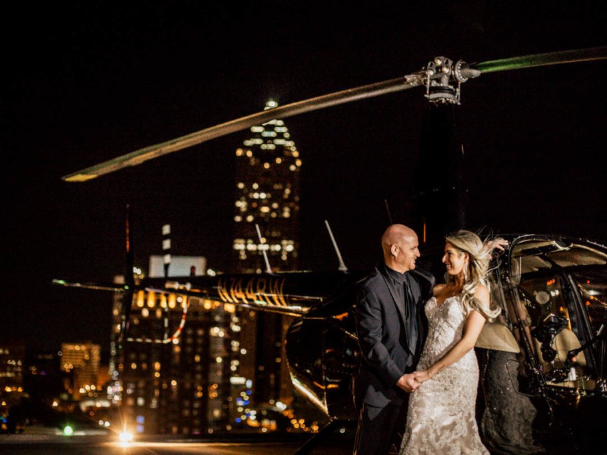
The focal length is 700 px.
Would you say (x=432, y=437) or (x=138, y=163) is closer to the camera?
(x=432, y=437)

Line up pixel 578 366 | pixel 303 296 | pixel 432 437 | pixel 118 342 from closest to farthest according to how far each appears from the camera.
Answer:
pixel 432 437
pixel 578 366
pixel 303 296
pixel 118 342

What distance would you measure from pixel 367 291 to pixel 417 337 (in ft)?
1.40

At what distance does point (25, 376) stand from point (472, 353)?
1175cm

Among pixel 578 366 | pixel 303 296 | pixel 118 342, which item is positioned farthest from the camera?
pixel 118 342

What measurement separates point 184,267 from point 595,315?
46.8m

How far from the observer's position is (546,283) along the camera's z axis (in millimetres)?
5318

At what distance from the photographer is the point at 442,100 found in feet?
20.5

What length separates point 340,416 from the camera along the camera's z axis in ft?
16.5

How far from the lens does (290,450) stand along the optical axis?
7.45 metres

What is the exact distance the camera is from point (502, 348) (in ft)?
13.9

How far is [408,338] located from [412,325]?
0.10 meters

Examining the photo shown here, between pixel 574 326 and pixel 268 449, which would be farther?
pixel 268 449

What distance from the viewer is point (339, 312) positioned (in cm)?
512

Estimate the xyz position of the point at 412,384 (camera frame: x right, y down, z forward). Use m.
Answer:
(0.61, 0.87, 3.89)

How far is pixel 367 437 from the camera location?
405cm

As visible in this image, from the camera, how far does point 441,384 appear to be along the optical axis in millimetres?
3885

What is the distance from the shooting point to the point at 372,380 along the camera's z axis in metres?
4.07

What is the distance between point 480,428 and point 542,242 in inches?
54.6

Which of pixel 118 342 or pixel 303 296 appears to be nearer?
pixel 303 296

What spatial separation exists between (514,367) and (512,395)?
166 millimetres

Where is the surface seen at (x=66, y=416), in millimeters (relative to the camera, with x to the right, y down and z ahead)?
(-4390, 3502, 12875)

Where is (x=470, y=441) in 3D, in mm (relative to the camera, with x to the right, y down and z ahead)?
(925, 1188, 3880)
